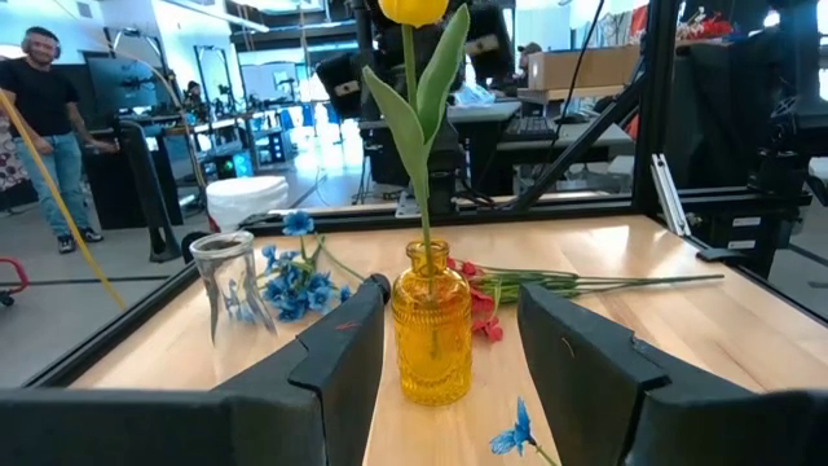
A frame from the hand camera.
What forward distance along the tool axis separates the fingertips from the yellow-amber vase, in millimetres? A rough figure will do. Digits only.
168
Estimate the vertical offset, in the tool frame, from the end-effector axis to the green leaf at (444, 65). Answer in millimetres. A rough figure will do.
up by 66
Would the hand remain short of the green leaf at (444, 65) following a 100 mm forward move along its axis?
yes
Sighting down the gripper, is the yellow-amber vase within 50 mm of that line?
no
